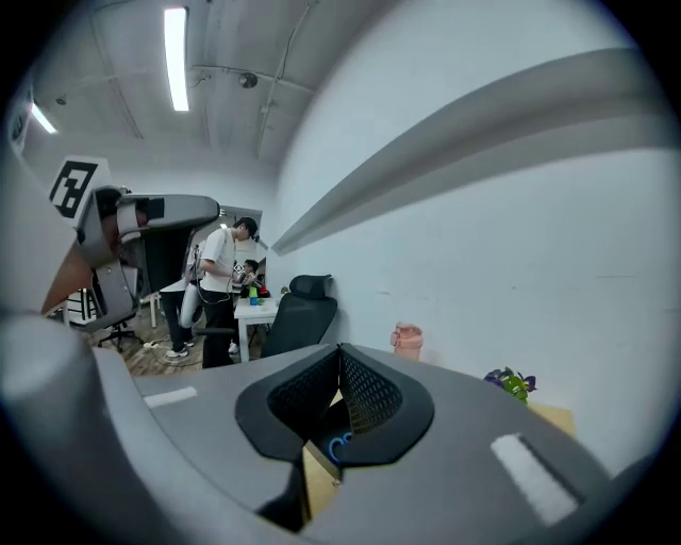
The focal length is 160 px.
Compute the depth of the point at (339, 190) in camera coordinates.
=> 0.730 meters
Report the depth value at the point at (395, 211).
=> 0.600 meters
Is the distance from the camera to the point at (429, 203) greater than the distance to the point at (281, 231)? Answer yes or no.
=> no
So how far away from us is the point at (439, 182) in this picture?
=> 0.437 meters
Is it the point at (401, 151) or the point at (466, 212) that's farther from the camera?
=> the point at (401, 151)
In the actual world, the point at (339, 190) is how far from the point at (401, 151)?
=> 0.349 meters
